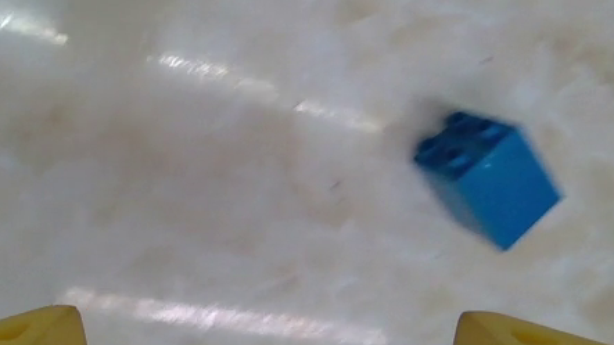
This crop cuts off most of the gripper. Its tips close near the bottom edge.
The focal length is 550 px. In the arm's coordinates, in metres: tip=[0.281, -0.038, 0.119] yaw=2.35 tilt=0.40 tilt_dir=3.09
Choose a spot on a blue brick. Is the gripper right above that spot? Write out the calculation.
Blue brick: pixel (478, 164)
Going straight down, the gripper lands at: (178, 179)
Error right in the picture ≈ 0.101 m
Error up in the picture ≈ 0.006 m
Picture right, in the arm's axes = (cos(yaw), sin(yaw)) = (cos(2.35), sin(2.35)) = (-0.703, 0.711)
Picture up, in the arm's axes = (-sin(yaw), cos(yaw)) = (-0.711, -0.703)
Move = error right × picture right + error up × picture up = 0.101 × (-0.703, 0.711) + 0.006 × (-0.711, -0.703) = (-0.075, 0.068) m
Target = tip + move = (0.281, -0.038) + (-0.075, 0.068) = (0.206, 0.030) m
Distance to move = √((-0.075)² + 0.068²) = 0.101 m
Lined up (within 0.02 m)? 0.101 ≥ 0.02, so no
